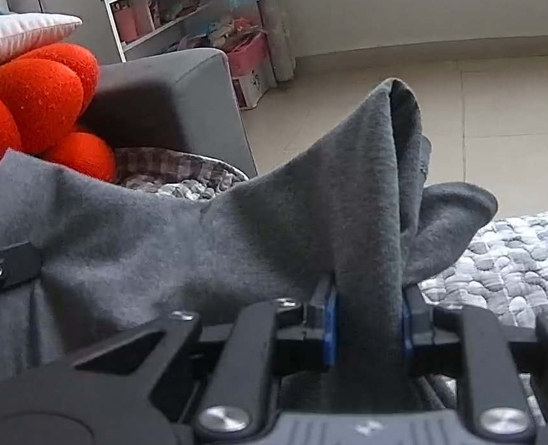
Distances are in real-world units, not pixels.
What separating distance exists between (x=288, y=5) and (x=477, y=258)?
1.93 m

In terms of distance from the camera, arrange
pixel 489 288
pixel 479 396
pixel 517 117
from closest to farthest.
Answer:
pixel 479 396
pixel 489 288
pixel 517 117

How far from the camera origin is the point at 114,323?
6.87 inches

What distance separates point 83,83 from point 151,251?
0.54 meters

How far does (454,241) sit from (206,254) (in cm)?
9.1

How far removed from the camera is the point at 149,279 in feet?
0.61

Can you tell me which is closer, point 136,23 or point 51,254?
point 51,254

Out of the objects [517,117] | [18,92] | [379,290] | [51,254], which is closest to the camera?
[379,290]

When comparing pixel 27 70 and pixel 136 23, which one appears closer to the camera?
pixel 27 70

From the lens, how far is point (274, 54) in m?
2.05

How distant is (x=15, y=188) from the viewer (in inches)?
8.90

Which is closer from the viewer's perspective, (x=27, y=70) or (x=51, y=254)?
(x=51, y=254)

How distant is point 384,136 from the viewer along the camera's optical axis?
0.14m

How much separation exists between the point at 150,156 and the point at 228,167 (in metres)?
0.13

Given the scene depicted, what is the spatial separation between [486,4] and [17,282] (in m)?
2.06

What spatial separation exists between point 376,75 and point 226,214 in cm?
193.8

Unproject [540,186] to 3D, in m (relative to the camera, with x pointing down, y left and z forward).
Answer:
(-0.083, -0.680, 1.089)

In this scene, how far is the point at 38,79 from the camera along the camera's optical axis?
542 mm

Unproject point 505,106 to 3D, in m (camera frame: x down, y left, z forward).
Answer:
(-0.391, -0.789, 1.463)

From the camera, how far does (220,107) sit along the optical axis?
2.566 feet

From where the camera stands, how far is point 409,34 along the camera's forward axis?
6.319 ft

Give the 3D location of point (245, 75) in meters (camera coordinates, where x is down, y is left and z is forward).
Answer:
(-0.614, 0.132, 1.950)

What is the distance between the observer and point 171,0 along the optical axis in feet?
5.76
